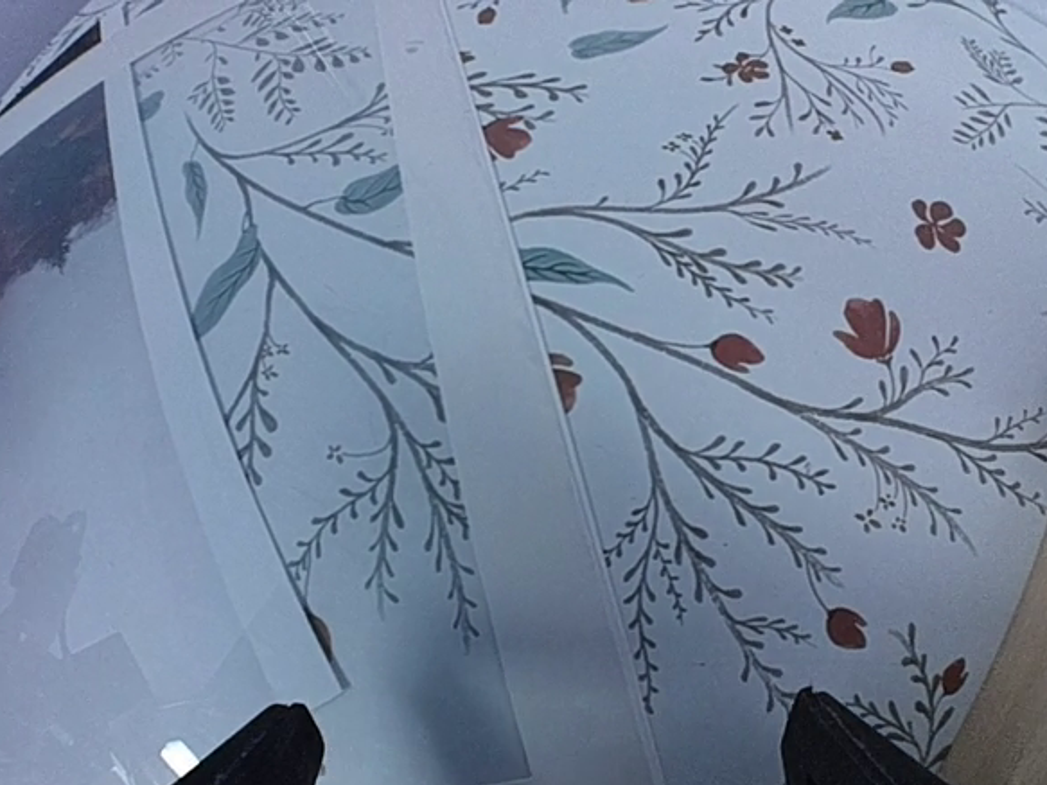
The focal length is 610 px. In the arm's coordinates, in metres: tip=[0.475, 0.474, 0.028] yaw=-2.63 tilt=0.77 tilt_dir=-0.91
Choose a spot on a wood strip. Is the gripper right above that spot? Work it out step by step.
Wood strip: pixel (1033, 732)
Where the gripper would land: (560, 725)
Offset right in the picture ≈ 0.101 m
Offset up in the picture ≈ -0.016 m
Picture right, in the arm's axes = (cos(yaw), sin(yaw)) = (cos(-2.63), sin(-2.63)) = (-0.872, -0.490)
Picture up, in the arm's axes = (-sin(yaw), cos(yaw)) = (0.490, -0.872)
Move = offset right * picture right + offset up * picture up = 0.101 * (-0.872, -0.490) + (-0.016) * (0.490, -0.872) = (-0.096, -0.036) m
Goal = tip + move = (0.475, 0.474) + (-0.096, -0.036) = (0.379, 0.438) m
Distance to move = sqrt((-0.096)^2 + (-0.036)^2) = 0.103 m
Lined up (within 0.02 m)? 0.103 >= 0.02, so no
